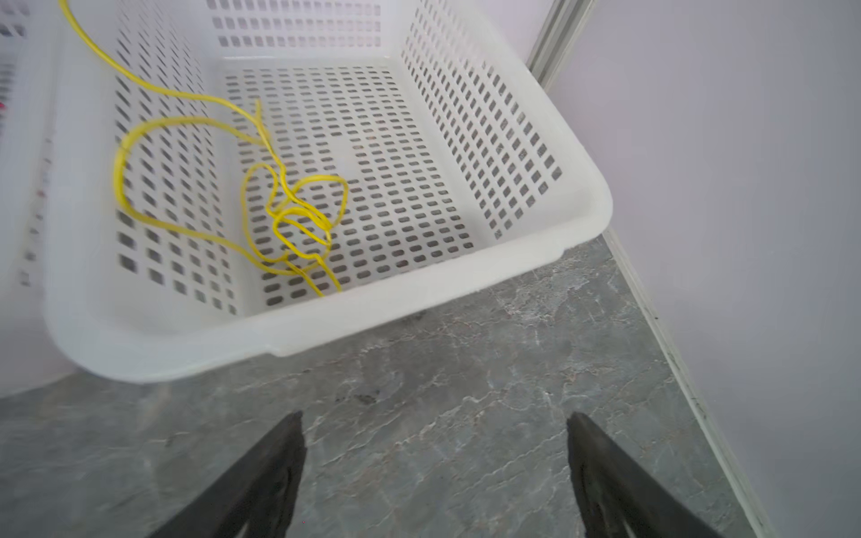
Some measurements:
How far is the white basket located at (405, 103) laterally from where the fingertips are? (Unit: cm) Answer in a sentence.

The lateral move that lines the hand up with the white basket located at (405, 103) is 2.9 cm left.

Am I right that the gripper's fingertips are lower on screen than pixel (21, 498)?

No.

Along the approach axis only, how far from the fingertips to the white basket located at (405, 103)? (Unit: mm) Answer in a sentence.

To be level with the white basket located at (405, 103), the gripper must still advance 310 mm.

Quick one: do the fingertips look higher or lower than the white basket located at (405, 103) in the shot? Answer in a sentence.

The fingertips are lower in the shot.

